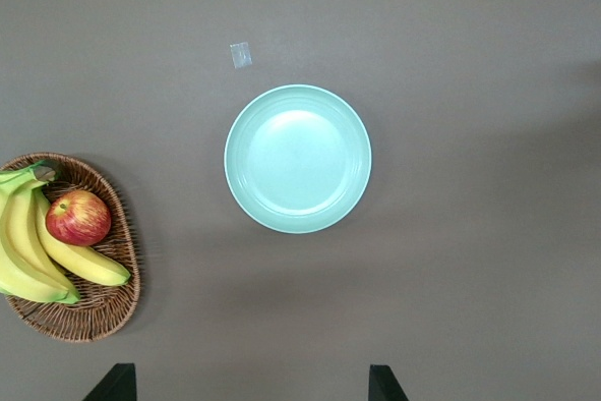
<question>fingertips to the plate seen at (297,156) under 27cm?
[A] Yes
[B] No</question>
<answer>B</answer>
<question>fingertips to the red apple under 20cm?
[A] Yes
[B] No</question>
<answer>B</answer>
